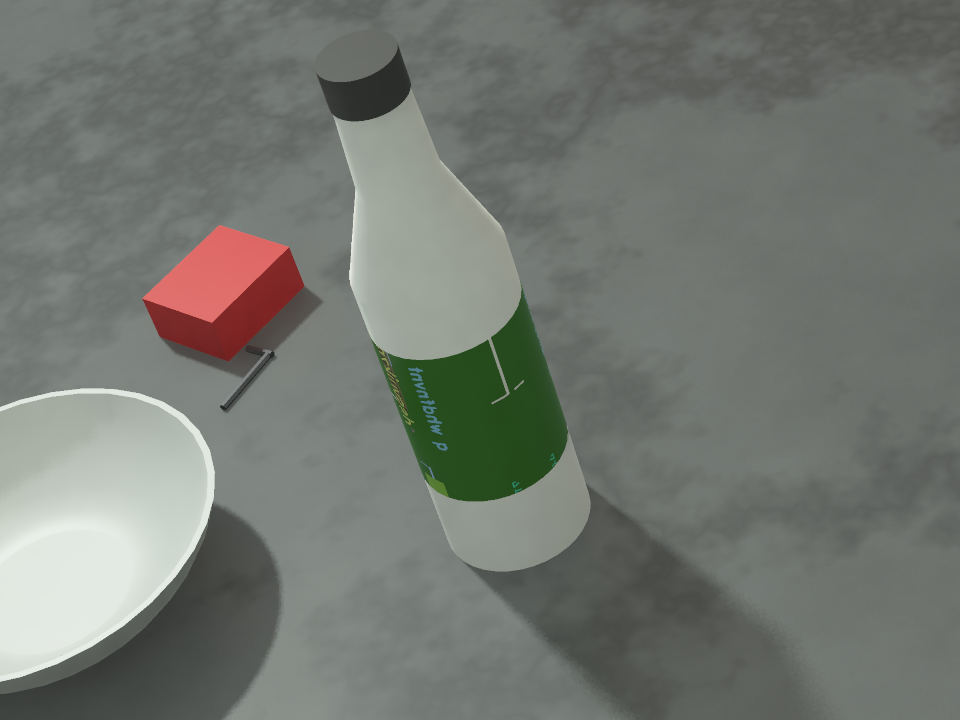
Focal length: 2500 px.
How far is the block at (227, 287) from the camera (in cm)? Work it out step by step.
Actual size ≈ 6.4 cm
Edge pixels: (174, 341), (273, 242)
Size in pixels = √((273 - 174)² + (341 - 242)²) = 140 px
Distance = focal length × actual size / size in pixels = 2500 × 6.4 / 140 = 114.3 cm
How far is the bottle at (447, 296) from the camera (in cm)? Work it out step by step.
Actual size ≈ 5.8 cm
Edge pixels: (367, 327), (516, 271)
Size in pixels = √((516 - 367)² + (327 - 271)²) = 159 px
Distance = focal length × actual size / size in pixels = 2500 × 5.8 / 159 = 91.2 cm
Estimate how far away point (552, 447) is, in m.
0.964
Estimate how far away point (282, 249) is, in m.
1.144
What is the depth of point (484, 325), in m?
0.912
